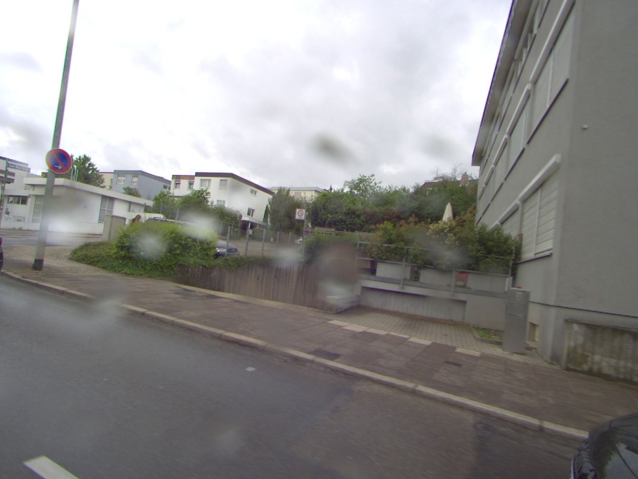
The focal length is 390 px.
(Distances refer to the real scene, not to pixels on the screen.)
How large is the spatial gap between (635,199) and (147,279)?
1114 cm

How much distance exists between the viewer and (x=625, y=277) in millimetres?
6704

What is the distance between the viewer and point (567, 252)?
699 centimetres

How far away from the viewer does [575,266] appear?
6.94m

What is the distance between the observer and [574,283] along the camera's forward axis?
690cm

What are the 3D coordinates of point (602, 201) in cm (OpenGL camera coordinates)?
(482, 62, -693)

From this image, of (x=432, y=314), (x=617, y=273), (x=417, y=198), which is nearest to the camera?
(x=617, y=273)

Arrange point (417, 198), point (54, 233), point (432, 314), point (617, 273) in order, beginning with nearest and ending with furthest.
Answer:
point (617, 273)
point (432, 314)
point (54, 233)
point (417, 198)

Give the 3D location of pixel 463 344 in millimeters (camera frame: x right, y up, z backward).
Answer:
(2784, -1951, -7688)

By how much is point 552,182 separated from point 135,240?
11098mm

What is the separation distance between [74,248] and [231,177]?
38.0 meters

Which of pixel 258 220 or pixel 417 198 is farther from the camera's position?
pixel 258 220

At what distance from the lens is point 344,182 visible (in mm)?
68910

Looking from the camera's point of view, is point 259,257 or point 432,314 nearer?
point 432,314

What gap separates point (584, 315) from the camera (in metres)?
6.84

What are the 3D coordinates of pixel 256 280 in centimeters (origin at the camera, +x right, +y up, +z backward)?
(-259, -164, -1624)

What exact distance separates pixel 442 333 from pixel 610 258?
3.35 meters

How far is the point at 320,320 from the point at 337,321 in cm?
41

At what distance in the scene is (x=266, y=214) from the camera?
56312 mm

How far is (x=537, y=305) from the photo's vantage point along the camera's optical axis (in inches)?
333

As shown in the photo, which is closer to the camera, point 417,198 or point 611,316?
point 611,316

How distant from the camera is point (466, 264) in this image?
1103 centimetres

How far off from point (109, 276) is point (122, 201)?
27.4 metres
